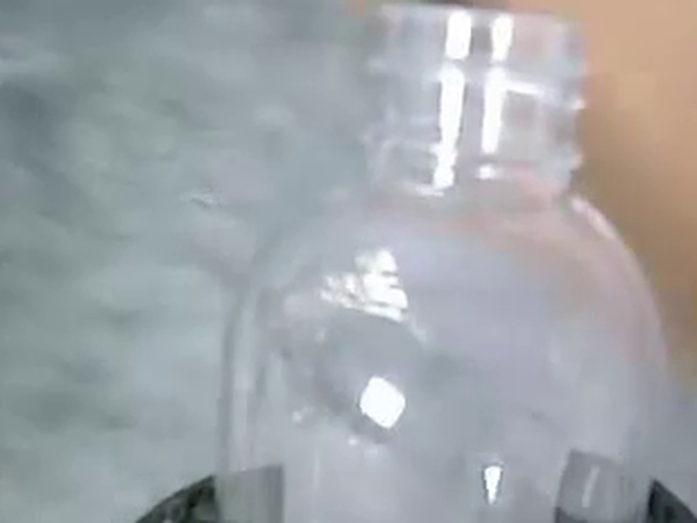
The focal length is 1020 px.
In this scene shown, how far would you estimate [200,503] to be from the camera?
12.1 centimetres

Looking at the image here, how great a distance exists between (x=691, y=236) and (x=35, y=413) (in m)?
0.176

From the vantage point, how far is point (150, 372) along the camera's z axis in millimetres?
264

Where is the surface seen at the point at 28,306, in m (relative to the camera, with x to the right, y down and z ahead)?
(-0.079, 0.012, 0.265)

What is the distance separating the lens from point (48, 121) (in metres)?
0.261

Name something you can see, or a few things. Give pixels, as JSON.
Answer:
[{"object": "clear bottle", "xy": [440, 395]}]

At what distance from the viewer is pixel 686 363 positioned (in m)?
0.260

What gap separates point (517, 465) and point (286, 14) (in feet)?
0.555

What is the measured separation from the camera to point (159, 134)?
0.259 m

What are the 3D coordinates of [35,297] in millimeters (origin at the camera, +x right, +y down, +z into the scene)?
(-78, 9, 265)

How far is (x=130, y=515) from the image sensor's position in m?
0.266

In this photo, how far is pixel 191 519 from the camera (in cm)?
11.8

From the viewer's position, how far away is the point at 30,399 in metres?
0.266
